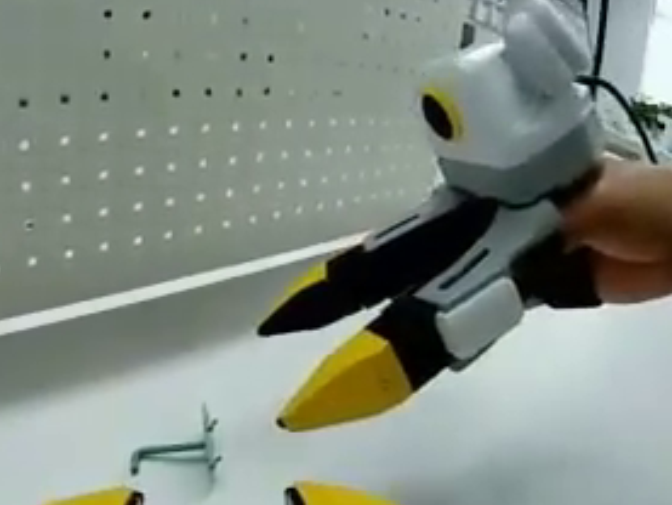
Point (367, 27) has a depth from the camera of 16.4 inches.
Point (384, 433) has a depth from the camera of 11.4 inches.
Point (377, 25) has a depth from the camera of 16.7 inches.
